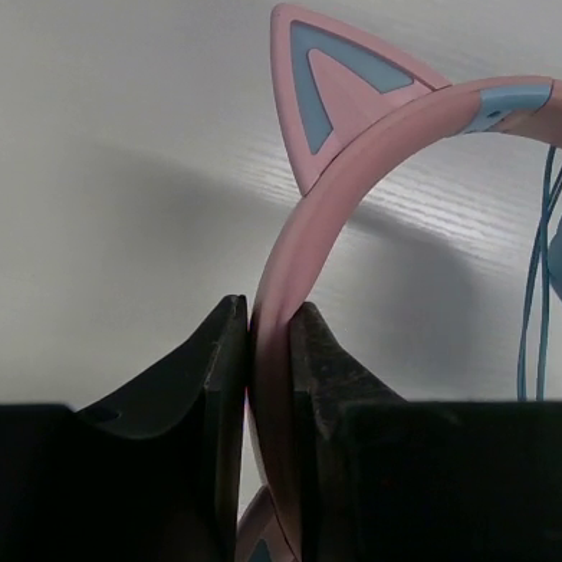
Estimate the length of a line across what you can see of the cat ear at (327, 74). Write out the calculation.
Real size ≈ 4.1 cm
Edge pixels: (275, 6), (367, 126)
Size in pixels = √((367 − 275)² + (126 − 6)²) = 151 px
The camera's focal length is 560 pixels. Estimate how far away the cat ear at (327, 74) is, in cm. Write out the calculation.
Distance from the camera = focal length × real size / size in pixels = 560 × 4.1 / 151 = 15.2 cm
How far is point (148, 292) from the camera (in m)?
0.243
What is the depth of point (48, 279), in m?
0.235
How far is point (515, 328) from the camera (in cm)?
27.6
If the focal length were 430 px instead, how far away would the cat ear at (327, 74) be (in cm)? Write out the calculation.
Distance from the camera = focal length × real size / size in pixels = 430 × 4.1 / 151 = 11.7 cm
